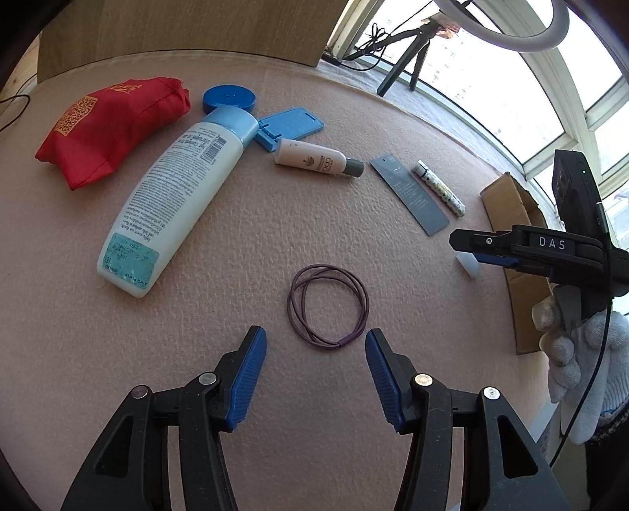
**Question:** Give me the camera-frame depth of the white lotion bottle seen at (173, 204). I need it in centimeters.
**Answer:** about 10.7 centimeters

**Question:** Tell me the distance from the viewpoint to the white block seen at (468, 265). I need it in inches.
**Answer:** about 8.3 inches

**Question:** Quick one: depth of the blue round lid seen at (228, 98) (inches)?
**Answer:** about 6.6 inches

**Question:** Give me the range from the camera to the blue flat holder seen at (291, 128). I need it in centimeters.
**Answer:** about 18.9 centimeters

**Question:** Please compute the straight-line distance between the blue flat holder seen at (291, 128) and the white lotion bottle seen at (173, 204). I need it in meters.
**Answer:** about 0.134 meters

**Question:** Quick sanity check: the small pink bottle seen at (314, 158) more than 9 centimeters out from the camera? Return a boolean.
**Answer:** true

